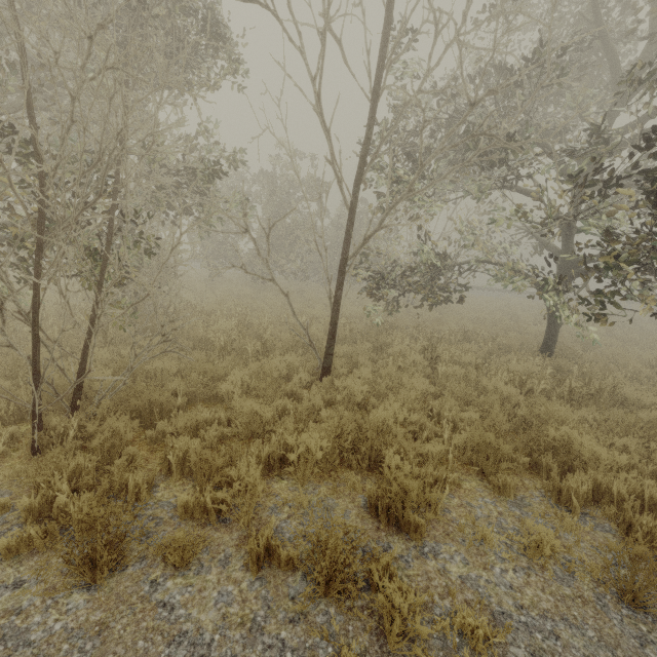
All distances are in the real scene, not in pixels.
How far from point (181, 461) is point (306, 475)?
1563mm

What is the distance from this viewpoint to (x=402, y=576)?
9.87ft

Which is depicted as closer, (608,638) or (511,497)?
(608,638)

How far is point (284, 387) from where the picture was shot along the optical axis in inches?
245

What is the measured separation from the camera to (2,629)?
7.57 ft

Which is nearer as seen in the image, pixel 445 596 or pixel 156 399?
pixel 445 596

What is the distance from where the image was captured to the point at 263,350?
773 cm

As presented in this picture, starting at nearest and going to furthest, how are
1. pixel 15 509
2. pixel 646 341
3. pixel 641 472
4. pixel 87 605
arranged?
pixel 87 605, pixel 15 509, pixel 641 472, pixel 646 341

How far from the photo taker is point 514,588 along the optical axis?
9.88ft

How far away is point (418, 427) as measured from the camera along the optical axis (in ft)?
18.2

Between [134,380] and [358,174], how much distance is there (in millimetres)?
5575

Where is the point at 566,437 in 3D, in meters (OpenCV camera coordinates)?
(3.55, 1.63, 4.91)

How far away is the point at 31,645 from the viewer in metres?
2.24

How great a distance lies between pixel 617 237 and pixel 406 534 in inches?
231

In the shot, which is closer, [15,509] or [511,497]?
[15,509]

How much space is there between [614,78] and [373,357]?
30.7 ft

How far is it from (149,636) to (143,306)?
9214 mm

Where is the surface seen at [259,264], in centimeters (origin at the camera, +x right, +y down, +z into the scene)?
(-348, -322, 1648)

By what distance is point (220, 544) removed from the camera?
123 inches

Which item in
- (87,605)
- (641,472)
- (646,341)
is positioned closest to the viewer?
(87,605)

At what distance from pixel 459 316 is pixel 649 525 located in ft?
41.0

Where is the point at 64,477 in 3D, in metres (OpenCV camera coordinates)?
(-2.69, 1.52, 3.34)

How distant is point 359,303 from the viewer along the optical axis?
16781mm
